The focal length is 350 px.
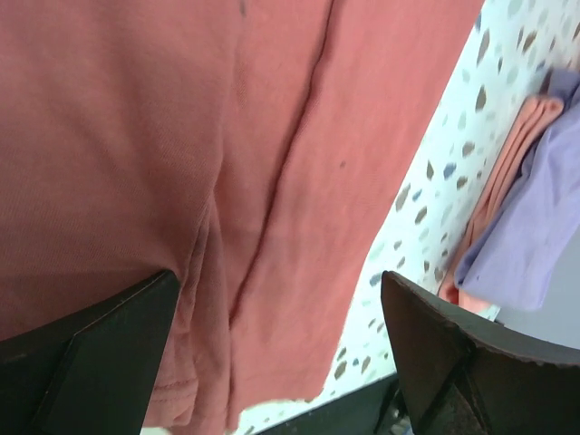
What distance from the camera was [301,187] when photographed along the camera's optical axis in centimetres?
17.5

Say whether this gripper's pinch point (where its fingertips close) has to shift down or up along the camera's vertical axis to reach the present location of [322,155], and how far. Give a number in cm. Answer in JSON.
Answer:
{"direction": "up", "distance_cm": 5.7}

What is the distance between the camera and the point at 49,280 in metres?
0.114

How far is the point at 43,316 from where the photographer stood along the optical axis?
0.381 feet

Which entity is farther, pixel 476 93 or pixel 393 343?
pixel 476 93

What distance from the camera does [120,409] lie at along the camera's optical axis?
100 mm

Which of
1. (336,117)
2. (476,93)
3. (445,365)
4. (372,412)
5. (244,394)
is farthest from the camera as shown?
(372,412)

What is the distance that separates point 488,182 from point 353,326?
0.191 meters

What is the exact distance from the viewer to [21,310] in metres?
0.112

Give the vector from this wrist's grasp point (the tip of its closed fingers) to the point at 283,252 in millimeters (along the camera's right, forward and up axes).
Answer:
(2, 37, 8)

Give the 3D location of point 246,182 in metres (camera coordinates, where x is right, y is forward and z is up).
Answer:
(-0.022, 0.155, 0.017)

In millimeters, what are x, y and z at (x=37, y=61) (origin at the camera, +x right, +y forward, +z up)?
(-68, 93, 42)

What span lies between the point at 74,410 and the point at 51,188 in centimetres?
6.3

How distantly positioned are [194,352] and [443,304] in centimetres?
11.3

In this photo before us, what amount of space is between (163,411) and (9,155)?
0.120 m

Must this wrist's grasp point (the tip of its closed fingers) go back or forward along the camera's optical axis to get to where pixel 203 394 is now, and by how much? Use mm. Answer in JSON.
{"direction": "forward", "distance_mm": 22}

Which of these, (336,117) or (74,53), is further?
(336,117)

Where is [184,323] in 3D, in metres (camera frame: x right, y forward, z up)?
(-0.048, 0.152, -0.045)

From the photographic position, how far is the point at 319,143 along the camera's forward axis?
0.561 ft

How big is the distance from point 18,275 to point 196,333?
0.239ft

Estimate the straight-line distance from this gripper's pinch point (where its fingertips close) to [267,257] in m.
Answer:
0.031

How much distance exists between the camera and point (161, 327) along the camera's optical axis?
0.131 metres

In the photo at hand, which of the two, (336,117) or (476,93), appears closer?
(336,117)

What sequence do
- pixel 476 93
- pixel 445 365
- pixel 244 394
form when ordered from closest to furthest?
pixel 445 365 → pixel 244 394 → pixel 476 93

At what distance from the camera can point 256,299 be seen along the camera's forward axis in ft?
0.607

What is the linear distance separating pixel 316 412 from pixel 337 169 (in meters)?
0.219

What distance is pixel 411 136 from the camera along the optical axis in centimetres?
22.1
